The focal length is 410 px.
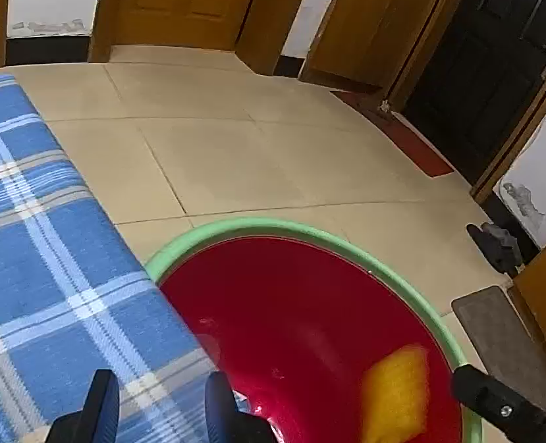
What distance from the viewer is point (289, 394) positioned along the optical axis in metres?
0.41

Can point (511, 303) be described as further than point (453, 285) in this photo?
Yes

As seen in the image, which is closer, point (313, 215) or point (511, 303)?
point (313, 215)

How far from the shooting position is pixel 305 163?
1.52 metres

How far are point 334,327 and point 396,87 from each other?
2.53m

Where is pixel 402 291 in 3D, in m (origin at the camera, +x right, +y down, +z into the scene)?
(0.102, 0.050, 0.300)

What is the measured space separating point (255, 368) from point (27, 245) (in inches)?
11.71

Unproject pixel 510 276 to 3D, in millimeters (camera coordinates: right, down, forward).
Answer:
(1174, 209, 1707)

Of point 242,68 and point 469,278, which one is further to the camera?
point 242,68

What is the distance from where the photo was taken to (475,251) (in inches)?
66.45

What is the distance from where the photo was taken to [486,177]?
83.17 inches

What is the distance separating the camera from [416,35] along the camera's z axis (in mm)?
2318

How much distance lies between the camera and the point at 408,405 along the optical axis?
0.28 meters

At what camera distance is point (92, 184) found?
1.00m

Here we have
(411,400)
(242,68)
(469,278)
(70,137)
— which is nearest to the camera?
(411,400)

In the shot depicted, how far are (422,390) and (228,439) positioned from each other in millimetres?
241

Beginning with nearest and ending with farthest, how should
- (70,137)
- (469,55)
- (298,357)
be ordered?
(298,357) → (70,137) → (469,55)

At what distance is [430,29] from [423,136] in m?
0.71

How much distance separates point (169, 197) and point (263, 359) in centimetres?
76.6

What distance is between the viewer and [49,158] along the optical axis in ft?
0.70

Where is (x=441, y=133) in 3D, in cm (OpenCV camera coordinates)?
(112.6, -58.7, 245.9)

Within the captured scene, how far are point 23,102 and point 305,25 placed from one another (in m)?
2.02

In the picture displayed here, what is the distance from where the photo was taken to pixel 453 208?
74.98 inches
